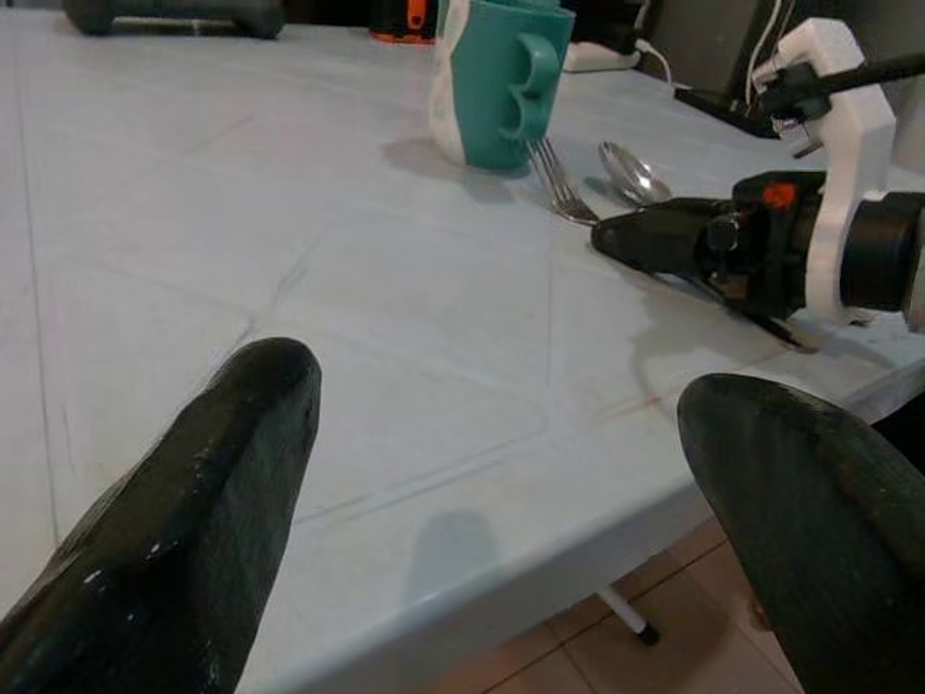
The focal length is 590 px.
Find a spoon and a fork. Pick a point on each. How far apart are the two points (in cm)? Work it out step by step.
Spoon: pixel (633, 180), depth ~ 36.4 cm
Fork: pixel (567, 203), depth ~ 34.9 cm
Gap in the image plane ~ 4.8 cm
Depth gap = 36.4 - 34.9 = 1.5 cm
Distance = sqrt(gap in the image plane**2 + depth gap**2) = sqrt(4.8**2 + 1.5**2) = 5.0 cm
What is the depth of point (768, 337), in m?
0.262
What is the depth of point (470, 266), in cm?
27.8
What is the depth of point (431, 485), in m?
0.172
